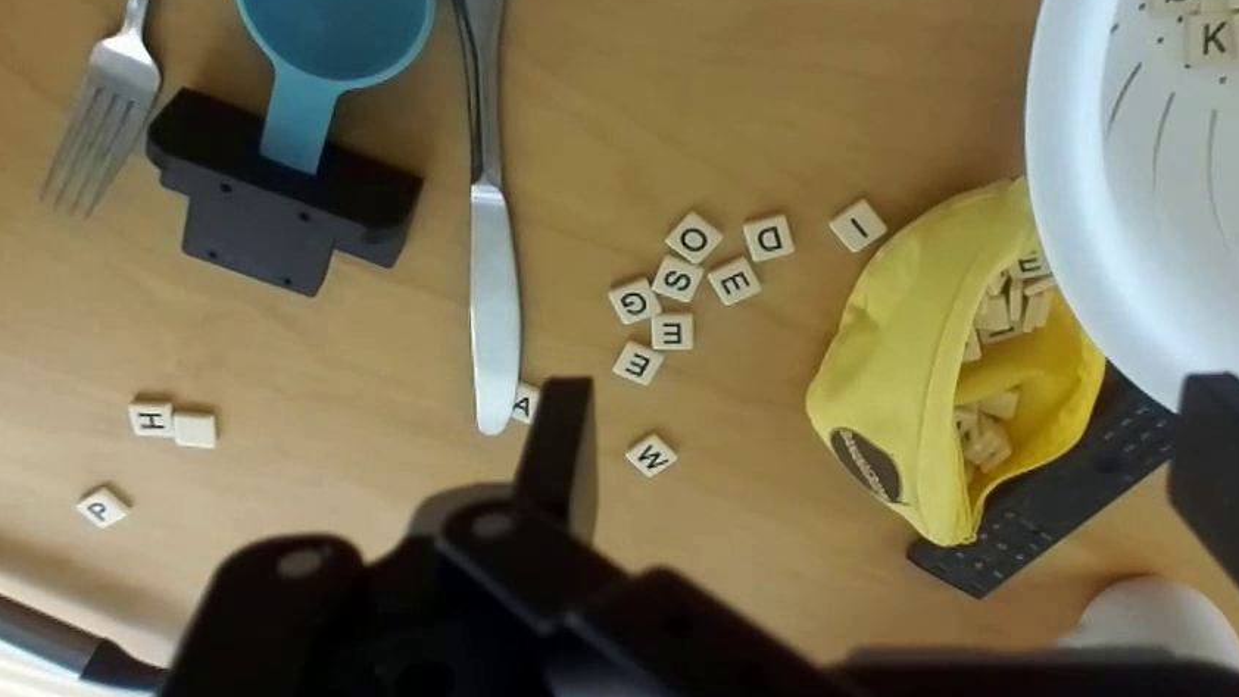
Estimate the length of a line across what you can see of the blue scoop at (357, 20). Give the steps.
Real size ≈ 6.6 cm
Edge pixels: (255, 38), (435, 7)
Apparent size = √((435 − 255)² + (38 − 7)²) = 183 px
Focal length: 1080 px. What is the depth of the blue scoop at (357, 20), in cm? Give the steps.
Depth = focal length × real size / apparent size = 1080 × 6.6 / 183 = 39.0 cm
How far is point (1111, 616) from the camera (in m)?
0.551
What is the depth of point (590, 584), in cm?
10.1
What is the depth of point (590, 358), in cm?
50.4
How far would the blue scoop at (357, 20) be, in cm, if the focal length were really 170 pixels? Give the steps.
Depth = focal length × real size / apparent size = 170 × 6.6 / 183 = 6.1 cm
